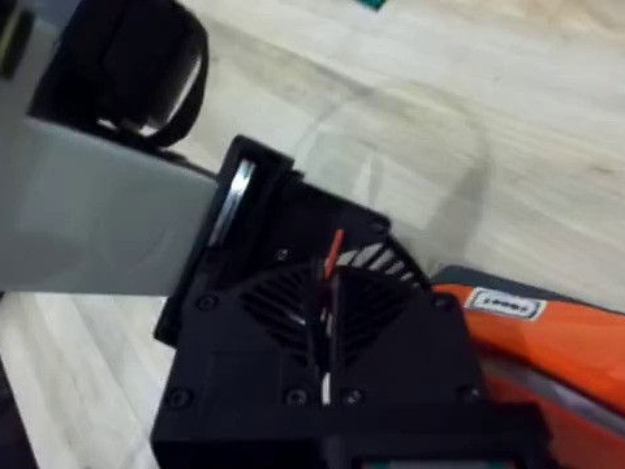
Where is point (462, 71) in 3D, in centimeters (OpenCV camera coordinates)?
(11.6, -12.7, 36.5)

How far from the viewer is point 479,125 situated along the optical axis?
34.2 centimetres

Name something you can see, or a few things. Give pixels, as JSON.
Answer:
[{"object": "bag", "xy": [603, 378]}]

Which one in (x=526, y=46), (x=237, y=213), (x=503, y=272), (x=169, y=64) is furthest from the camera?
(x=526, y=46)

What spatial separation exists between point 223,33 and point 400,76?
0.886 feet

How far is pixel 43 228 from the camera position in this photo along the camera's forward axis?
15.5cm

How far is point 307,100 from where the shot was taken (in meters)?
0.450

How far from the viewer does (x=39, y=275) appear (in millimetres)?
159

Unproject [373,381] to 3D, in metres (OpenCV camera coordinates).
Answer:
(0.015, 0.037, 0.121)

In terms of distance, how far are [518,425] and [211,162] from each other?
0.443m

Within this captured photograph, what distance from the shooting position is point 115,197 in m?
0.173

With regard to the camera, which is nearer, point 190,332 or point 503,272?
point 190,332

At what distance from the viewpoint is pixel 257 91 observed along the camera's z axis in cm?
49.7

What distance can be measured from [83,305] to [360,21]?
0.426 meters

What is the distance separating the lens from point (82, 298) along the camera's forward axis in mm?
549

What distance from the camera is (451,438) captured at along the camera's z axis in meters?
0.099

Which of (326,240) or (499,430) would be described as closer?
(499,430)

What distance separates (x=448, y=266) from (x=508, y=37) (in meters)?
0.181
